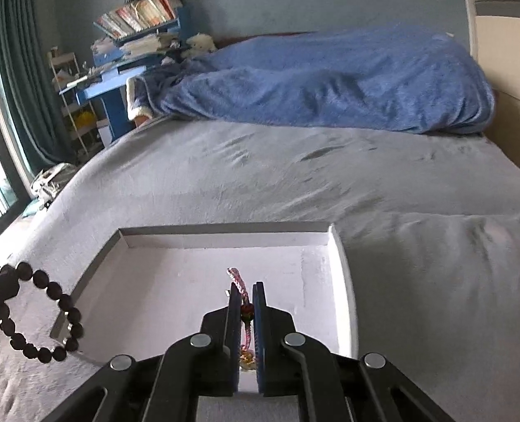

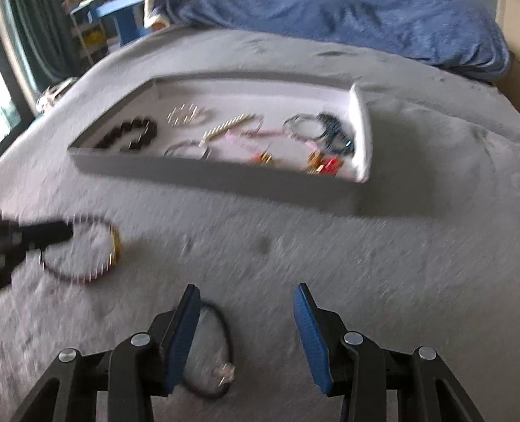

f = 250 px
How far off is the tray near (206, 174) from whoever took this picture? 19.0cm
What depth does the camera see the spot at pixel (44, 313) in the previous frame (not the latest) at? 23.5cm
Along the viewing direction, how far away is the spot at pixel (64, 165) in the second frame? 25.5cm
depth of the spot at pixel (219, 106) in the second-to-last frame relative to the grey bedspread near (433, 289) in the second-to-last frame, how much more 62.6cm
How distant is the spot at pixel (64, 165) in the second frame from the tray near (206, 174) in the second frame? 22.4cm
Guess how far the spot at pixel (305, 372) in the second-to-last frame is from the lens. 6.2cm
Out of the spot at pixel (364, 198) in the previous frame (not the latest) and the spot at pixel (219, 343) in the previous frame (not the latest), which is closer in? The spot at pixel (219, 343) in the previous frame (not the latest)
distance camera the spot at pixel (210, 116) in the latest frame 28.7cm
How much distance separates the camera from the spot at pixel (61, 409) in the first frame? 3.4cm
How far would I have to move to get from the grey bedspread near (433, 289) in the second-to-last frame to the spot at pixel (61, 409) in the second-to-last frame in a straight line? 31.3cm
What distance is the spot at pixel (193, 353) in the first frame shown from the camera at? 6.8cm
